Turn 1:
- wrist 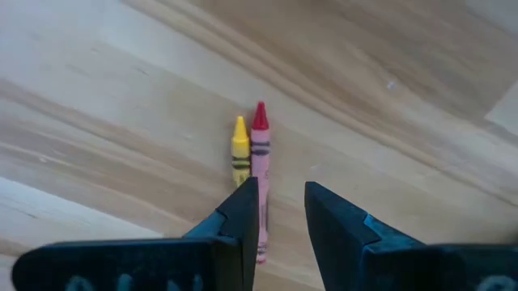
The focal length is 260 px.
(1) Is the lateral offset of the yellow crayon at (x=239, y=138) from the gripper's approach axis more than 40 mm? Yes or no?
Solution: No.
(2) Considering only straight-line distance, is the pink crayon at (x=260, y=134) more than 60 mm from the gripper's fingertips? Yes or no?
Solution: No.
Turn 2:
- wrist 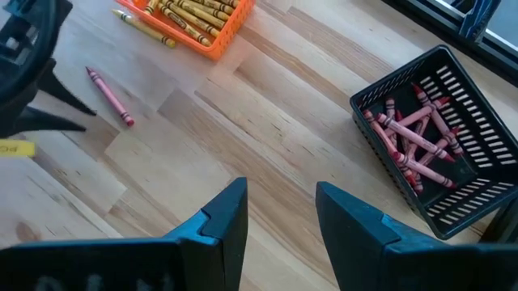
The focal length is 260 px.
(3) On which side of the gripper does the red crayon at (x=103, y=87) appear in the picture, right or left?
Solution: Left.
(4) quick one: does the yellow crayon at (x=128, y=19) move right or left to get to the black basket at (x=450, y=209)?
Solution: Right.
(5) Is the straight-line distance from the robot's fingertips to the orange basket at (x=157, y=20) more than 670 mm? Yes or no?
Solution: No.
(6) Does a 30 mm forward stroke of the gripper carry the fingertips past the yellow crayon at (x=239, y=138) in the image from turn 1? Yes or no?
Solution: Yes.
